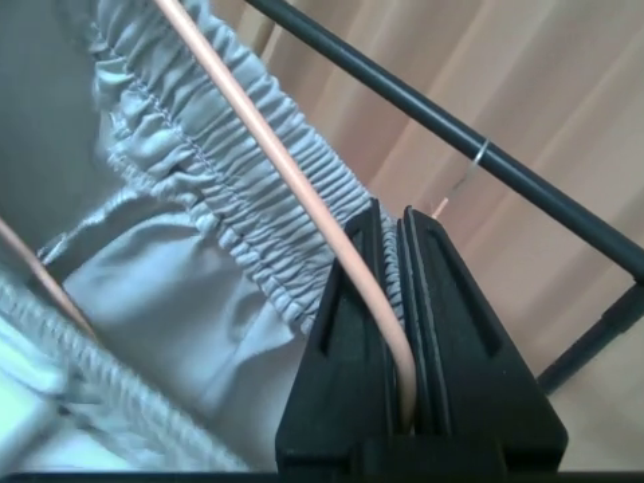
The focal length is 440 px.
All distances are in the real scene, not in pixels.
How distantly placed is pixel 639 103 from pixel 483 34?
0.211 m

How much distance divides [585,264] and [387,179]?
331 mm

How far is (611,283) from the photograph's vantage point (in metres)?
0.614

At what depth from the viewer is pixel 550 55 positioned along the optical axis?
1.703 feet

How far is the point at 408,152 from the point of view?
0.668m

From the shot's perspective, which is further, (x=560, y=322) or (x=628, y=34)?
(x=560, y=322)

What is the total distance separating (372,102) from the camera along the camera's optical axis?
0.653 metres

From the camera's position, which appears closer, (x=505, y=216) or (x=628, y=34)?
(x=628, y=34)

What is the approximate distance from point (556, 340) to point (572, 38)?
1.500 ft

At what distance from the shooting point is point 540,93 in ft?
1.787

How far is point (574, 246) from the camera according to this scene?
2.011 feet

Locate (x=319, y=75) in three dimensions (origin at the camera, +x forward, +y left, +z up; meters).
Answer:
(0.666, 0.001, 0.254)

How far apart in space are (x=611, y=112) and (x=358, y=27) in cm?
35.4

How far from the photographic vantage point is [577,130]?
1.781 feet

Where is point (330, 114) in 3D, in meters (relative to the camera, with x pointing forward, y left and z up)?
(0.682, -0.016, 0.199)

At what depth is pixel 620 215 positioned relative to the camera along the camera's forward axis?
56.8cm

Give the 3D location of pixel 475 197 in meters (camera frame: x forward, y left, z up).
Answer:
(0.654, -0.239, 0.068)

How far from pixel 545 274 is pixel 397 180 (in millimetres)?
274

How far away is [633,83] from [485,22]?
0.647 feet

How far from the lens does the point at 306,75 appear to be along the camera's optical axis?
0.669m
